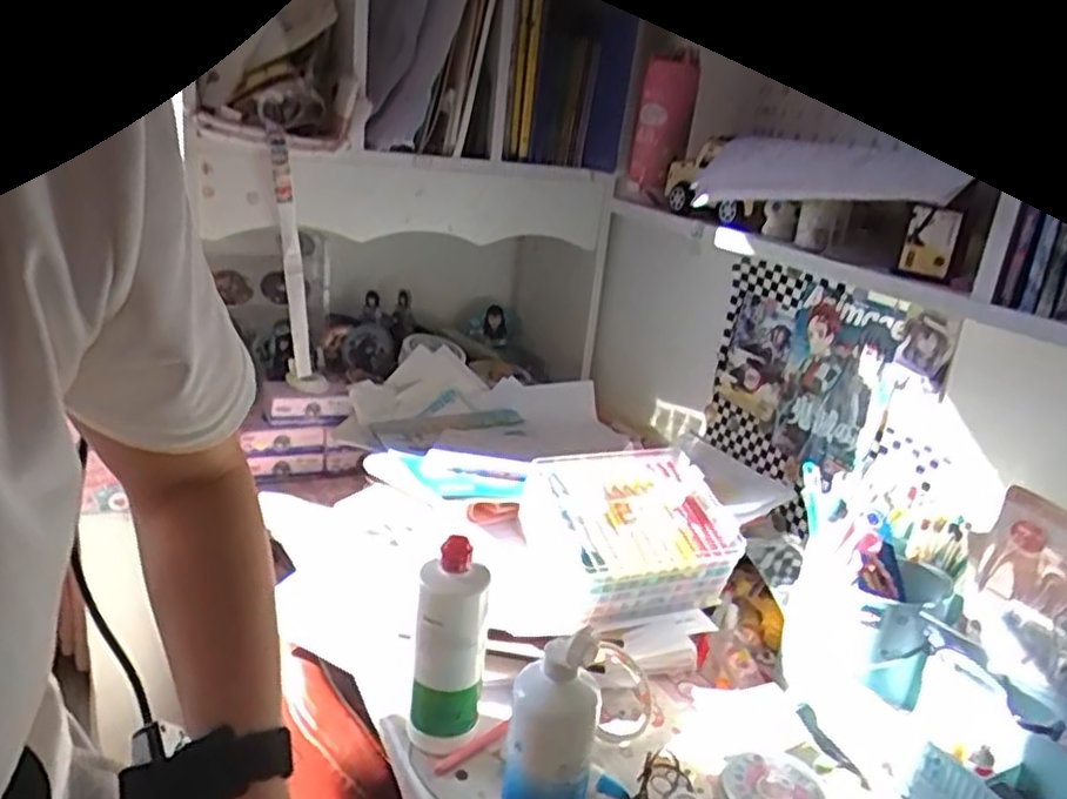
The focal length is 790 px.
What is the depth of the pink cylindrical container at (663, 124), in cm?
94.1
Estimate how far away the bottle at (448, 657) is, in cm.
61.6
